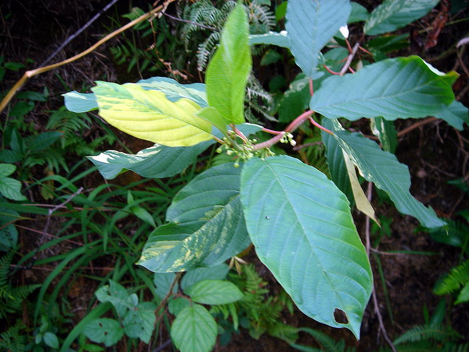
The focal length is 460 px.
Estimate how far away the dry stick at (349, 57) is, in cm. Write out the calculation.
Endpoints: (358, 42), (338, 74)
Real size: about 4.8 cm
Size in pixels = sqrt((358 - 338)^2 + (74 - 42)^2) = 38 px
Distance from the camera = focal length * real size / size in pixels = 460 * 4.8 / 38 = 58.1 cm
